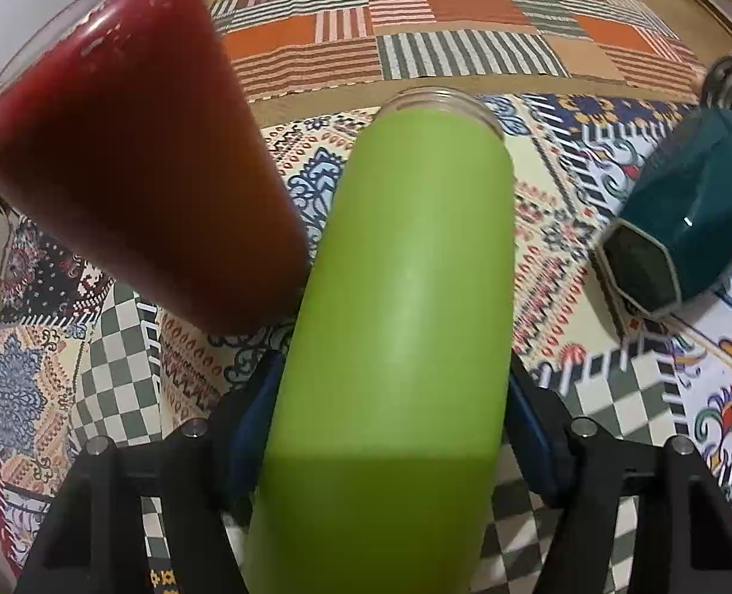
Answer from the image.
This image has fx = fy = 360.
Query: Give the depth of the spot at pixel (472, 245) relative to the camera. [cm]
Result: around 8.9 centimeters
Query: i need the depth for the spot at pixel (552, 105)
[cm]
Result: around 17.2 centimeters
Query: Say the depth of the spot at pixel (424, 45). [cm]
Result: around 45.3 centimeters
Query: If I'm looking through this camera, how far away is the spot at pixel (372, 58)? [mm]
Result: around 449 millimeters
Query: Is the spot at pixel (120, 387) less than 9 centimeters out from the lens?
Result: no
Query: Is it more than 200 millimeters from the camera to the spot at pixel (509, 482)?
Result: no
